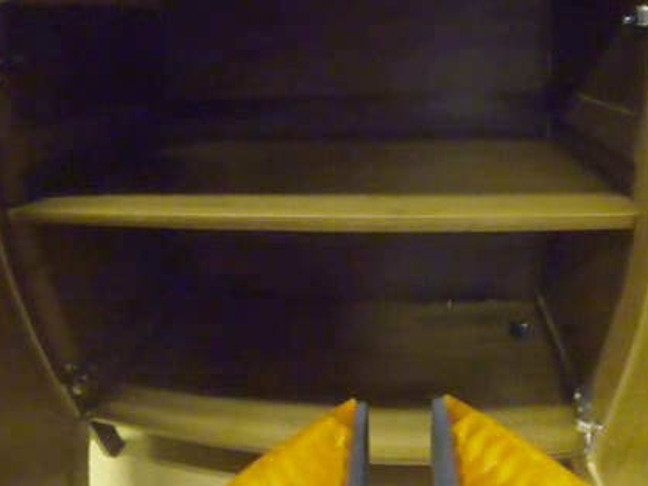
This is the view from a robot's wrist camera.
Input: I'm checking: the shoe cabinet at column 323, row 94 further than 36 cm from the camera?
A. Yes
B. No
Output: A
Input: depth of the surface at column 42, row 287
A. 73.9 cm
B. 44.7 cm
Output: B
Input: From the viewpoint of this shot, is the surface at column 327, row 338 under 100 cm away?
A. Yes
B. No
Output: A
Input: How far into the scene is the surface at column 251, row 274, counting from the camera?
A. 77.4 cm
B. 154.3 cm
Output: A
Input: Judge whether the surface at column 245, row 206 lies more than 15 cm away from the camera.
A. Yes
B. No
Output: A
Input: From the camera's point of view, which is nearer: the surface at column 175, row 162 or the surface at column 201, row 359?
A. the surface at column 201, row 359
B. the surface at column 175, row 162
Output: B
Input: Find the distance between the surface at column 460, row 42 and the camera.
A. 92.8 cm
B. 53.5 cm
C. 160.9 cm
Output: B
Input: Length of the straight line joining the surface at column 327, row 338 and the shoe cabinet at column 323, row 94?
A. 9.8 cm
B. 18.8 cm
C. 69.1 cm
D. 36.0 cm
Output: D
